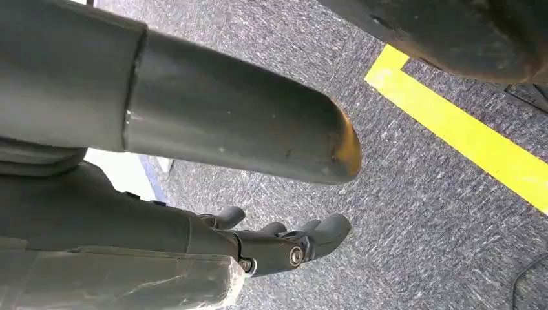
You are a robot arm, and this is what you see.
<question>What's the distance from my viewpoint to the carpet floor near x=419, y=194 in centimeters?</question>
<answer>55.0 centimetres.</answer>
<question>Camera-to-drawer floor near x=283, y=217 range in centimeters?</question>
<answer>Not in frame.</answer>
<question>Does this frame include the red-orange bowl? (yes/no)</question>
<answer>No.</answer>
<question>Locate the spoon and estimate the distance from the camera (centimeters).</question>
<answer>Spoon not visible.</answer>
